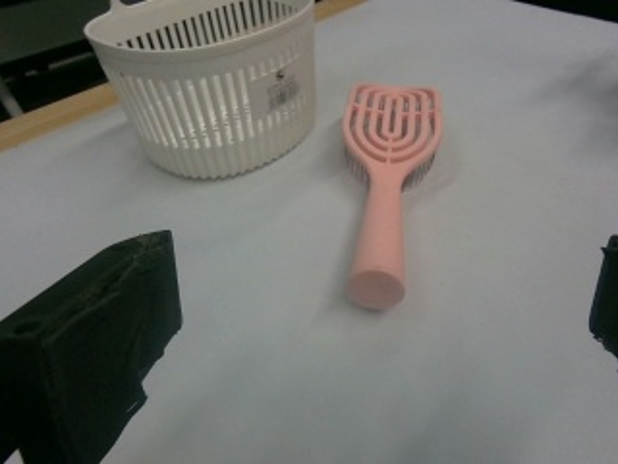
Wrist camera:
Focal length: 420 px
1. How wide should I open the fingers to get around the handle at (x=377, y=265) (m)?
In reality, the handle at (x=377, y=265) is 0.024 metres wide.
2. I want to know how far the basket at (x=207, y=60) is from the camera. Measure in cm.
In this image, the depth of the basket at (x=207, y=60) is roughly 24.7 centimetres.
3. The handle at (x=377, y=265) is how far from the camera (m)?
In this image, the depth of the handle at (x=377, y=265) is roughly 0.207 metres.
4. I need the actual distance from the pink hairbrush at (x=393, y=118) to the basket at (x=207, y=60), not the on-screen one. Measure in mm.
The Euclidean distance from the pink hairbrush at (x=393, y=118) to the basket at (x=207, y=60) measures 137 millimetres.
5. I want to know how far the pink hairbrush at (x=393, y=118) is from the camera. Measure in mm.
The pink hairbrush at (x=393, y=118) has a depth from the camera of 315 millimetres.
